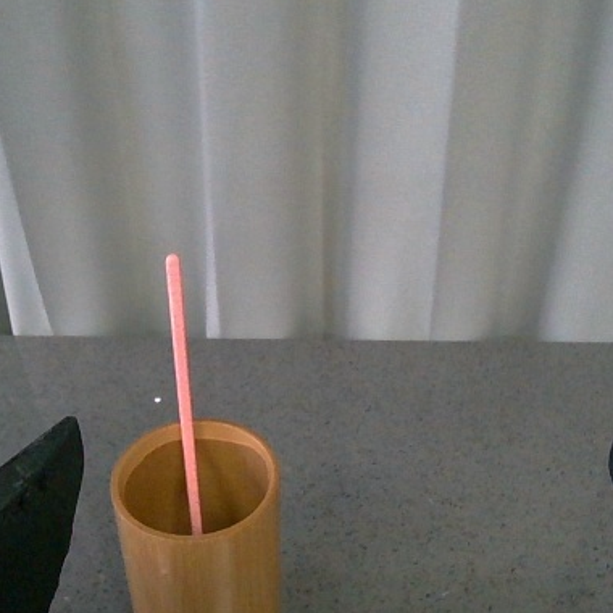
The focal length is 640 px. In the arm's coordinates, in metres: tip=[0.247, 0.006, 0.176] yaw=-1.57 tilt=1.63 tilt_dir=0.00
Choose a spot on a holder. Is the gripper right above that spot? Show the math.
Holder: at (197, 583)
Going straight down, the gripper lands: below the image
Offset right in the image ~ -0.051 m
Offset up in the image ~ 0.122 m
Image right, in the arm's axes = (cos(yaw), sin(yaw)) = (cos(-1.57), sin(-1.57)) = (0.001, -1.000)
Image up, in the arm's axes = (-sin(yaw), cos(yaw)) = (1.000, 0.001)
Move = offset right * image right + offset up * image up = -0.051 * (0.001, -1.000) + 0.122 * (1.000, 0.001) = (0.122, 0.051) m
New position = tip + move = (0.247, 0.006) + (0.122, 0.051) = (0.369, 0.057) m
Length of the move = sqrt(0.122**2 + 0.051**2) = 0.132 m
Lined up (within 0.02 m)? 0.132 >= 0.02, so no
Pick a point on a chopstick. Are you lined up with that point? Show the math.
Chopstick: at (181, 383)
Going straight down, the gripper lands: below the image
Offset right in the image ~ -0.063 m
Offset up in the image ~ 0.198 m
Image right, in the arm's axes = (cos(yaw), sin(yaw)) = (cos(-1.57), sin(-1.57)) = (0.001, -1.000)
Image up, in the arm's axes = (-sin(yaw), cos(yaw)) = (1.000, 0.001)
Move = offset right * image right + offset up * image up = -0.063 * (0.001, -1.000) + 0.198 * (1.000, 0.001) = (0.198, 0.063) m
New position = tip + move = (0.247, 0.006) + (0.198, 0.063) = (0.445, 0.069) m
Length of the move = sqrt(0.198**2 + 0.063**2) = 0.208 m
Lined up (within 0.02 m)? 0.208 >= 0.02, so no
